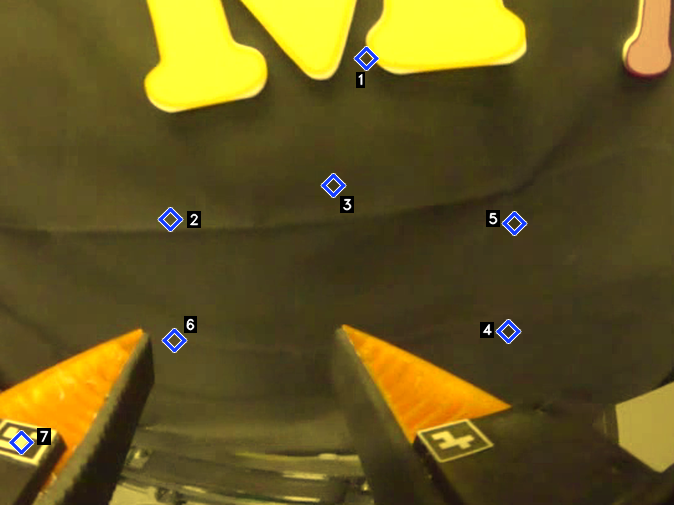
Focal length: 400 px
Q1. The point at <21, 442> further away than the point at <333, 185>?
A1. no

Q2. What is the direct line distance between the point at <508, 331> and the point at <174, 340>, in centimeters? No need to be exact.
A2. A straight line from the point at <508, 331> to the point at <174, 340> would be 57cm long.

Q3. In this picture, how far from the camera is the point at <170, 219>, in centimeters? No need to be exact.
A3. The distance between the lens and the point at <170, 219> is 44cm.

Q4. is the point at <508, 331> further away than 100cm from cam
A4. no

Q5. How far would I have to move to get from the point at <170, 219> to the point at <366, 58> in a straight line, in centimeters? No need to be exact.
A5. The point at <170, 219> and the point at <366, 58> are 30cm apart.

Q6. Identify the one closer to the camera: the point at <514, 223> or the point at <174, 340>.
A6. Of the point at <514, 223> and the point at <174, 340>, the shallower in depth is the point at <514, 223>.

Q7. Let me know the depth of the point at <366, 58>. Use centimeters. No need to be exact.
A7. Relative to the camera, the point at <366, 58> sits at a depth of 31cm.

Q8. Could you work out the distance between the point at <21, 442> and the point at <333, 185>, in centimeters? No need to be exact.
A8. The distance of the point at <21, 442> from the point at <333, 185> is about 39cm.

